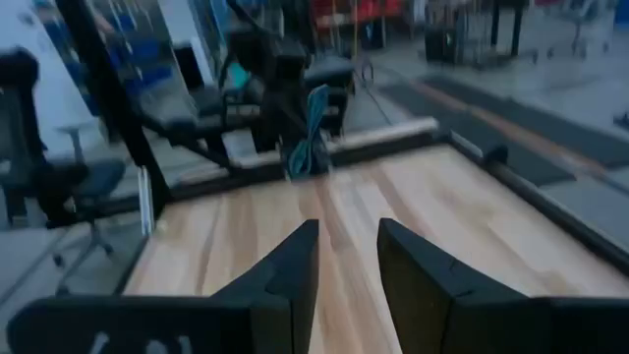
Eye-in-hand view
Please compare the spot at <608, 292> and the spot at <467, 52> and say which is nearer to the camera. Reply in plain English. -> The closer one is the spot at <608, 292>.
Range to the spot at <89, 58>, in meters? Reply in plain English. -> Maybe 0.594 m.
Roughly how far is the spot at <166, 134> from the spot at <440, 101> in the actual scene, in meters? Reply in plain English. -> About 3.233 m, straight-line.
